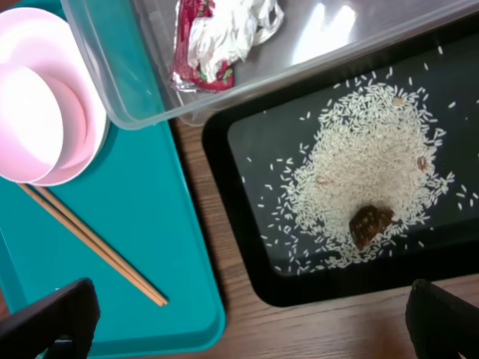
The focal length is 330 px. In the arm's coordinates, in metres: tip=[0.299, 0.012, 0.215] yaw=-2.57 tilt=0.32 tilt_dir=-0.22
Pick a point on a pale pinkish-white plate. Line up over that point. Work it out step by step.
Pale pinkish-white plate: at (26, 38)
Going straight down, the gripper lands at: (306, 169)
Error right in the picture ≈ -0.308 m
Error up in the picture ≈ 0.133 m
Picture right, in the arm's axes = (cos(yaw), sin(yaw)) = (cos(-2.57), sin(-2.57)) = (-0.841, -0.541)
Picture up, in the arm's axes = (-sin(yaw), cos(yaw)) = (0.541, -0.841)
Move = error right · picture right + error up · picture up = -0.308 · (-0.841, -0.541) + 0.133 · (0.541, -0.841) = (0.331, 0.055) m
Target = tip + move = (0.299, 0.012) + (0.331, 0.055) = (0.630, 0.067) m
Distance to move = √(0.331² + 0.055²) = 0.336 m
Lined up to begin with (within 0.02 m)? 0.336 ≥ 0.02, so no
